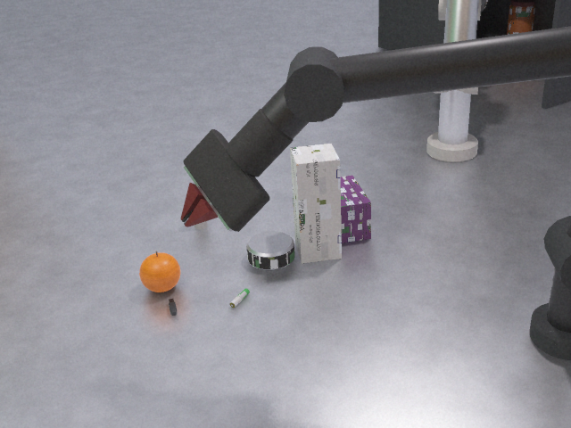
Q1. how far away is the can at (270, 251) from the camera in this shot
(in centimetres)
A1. 116.1 cm

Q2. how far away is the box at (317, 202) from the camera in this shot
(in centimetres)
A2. 113.1 cm

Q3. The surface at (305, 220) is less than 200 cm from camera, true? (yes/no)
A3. Yes

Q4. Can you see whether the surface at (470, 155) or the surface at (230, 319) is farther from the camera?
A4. The surface at (470, 155)

